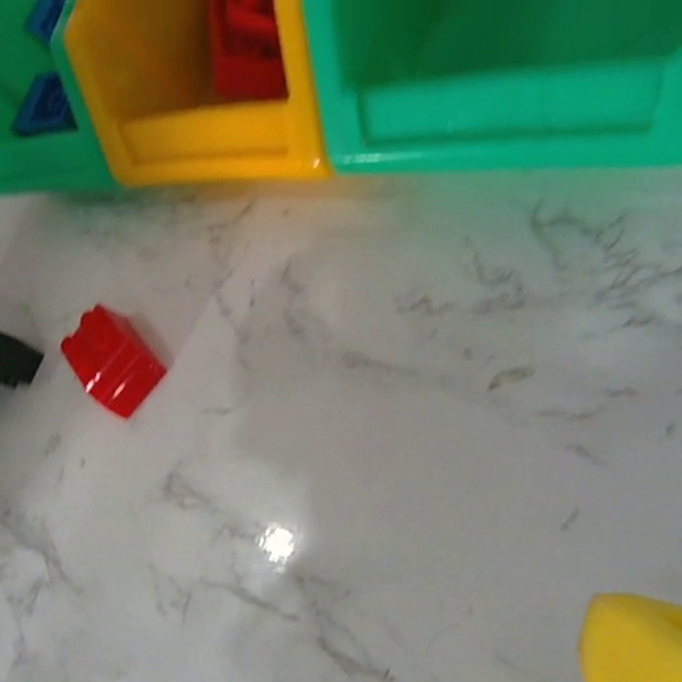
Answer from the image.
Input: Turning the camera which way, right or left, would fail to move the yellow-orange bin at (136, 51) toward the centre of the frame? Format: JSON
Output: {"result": "right"}
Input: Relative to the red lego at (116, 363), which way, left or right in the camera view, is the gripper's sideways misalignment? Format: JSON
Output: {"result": "right"}
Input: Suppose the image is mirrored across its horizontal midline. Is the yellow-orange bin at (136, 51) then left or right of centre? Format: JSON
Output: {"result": "left"}
